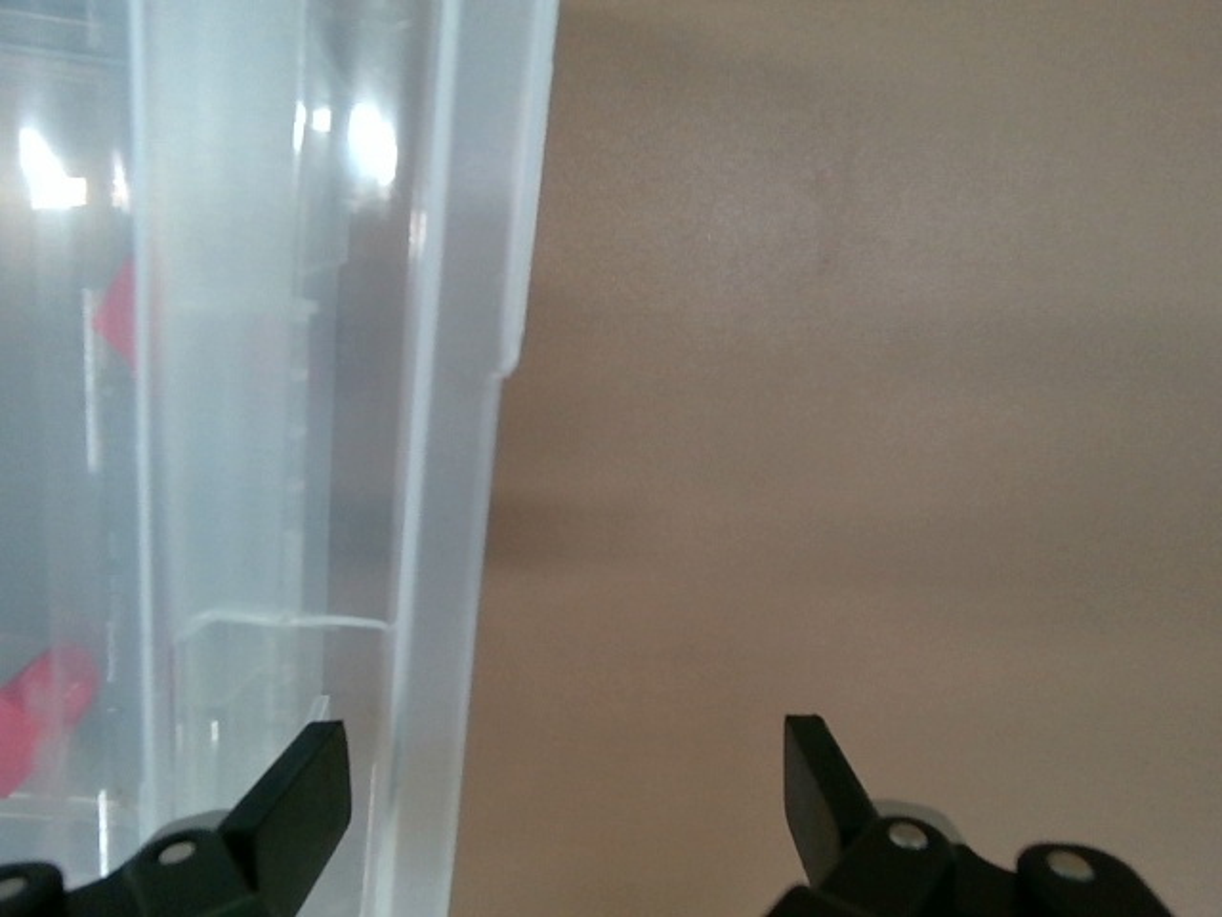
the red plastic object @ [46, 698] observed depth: 0.29 meters
